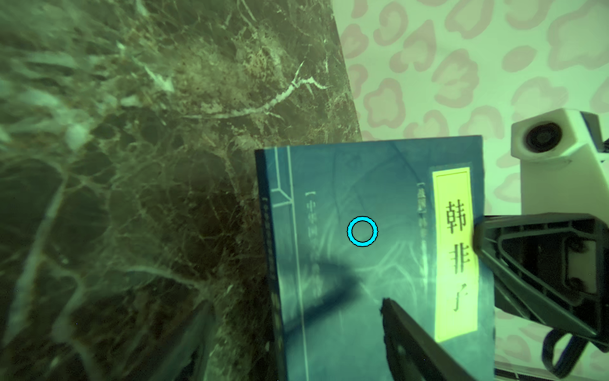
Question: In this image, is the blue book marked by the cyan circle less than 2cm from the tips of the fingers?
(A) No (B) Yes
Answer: (A)

